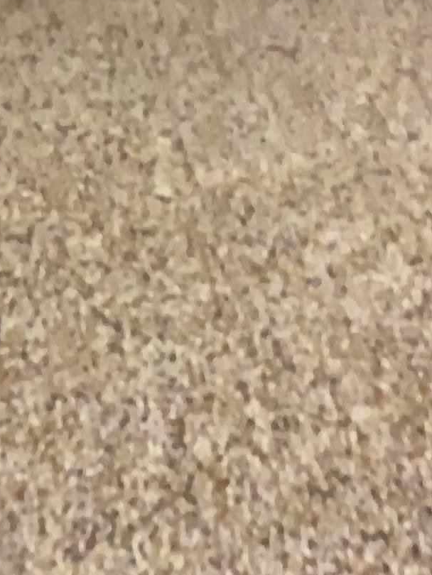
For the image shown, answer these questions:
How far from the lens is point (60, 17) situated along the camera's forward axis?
3.70 meters

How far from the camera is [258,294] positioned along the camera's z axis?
2.68m

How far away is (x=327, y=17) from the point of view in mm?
3715

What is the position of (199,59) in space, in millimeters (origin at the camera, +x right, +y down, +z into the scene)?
(-48, -698, 3486)

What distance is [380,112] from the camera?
3.28 metres

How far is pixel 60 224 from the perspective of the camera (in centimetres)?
285

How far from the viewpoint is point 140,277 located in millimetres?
2707

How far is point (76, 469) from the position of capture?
2.27 meters

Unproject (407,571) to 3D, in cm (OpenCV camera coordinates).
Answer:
(33, 49, 213)

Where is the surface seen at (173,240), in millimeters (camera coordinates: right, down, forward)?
(-106, -114, 2818)

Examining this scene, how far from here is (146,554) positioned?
2.13 metres

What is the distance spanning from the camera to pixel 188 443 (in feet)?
7.64
